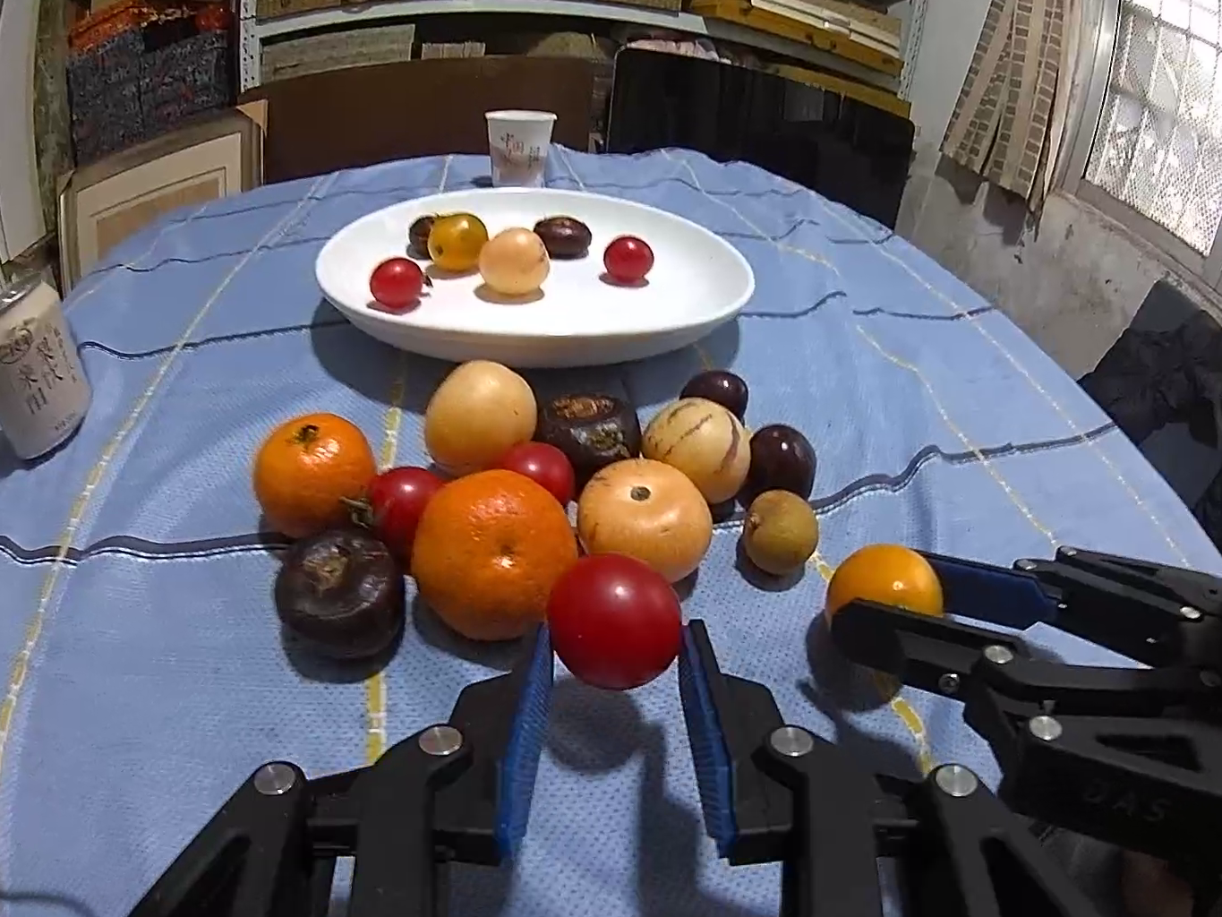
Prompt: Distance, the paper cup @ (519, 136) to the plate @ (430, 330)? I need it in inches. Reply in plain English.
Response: The paper cup @ (519, 136) and the plate @ (430, 330) sit about 15.0 in from each other.

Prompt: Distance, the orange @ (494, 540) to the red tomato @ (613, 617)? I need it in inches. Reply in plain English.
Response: The orange @ (494, 540) and the red tomato @ (613, 617) sit about 1.7 in from each other.

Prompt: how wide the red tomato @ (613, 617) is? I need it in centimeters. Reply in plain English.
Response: The real-world width of the red tomato @ (613, 617) is close to 2.8 cm.

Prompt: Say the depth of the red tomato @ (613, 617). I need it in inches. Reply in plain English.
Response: The red tomato @ (613, 617) has a depth from the camera of 4.3 in.

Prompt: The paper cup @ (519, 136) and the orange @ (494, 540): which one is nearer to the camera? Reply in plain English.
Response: Of the paper cup @ (519, 136) and the orange @ (494, 540), nearest the camera position is the orange.

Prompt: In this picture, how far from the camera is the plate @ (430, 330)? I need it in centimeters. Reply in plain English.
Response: The depth of the plate @ (430, 330) is 20.7 cm.

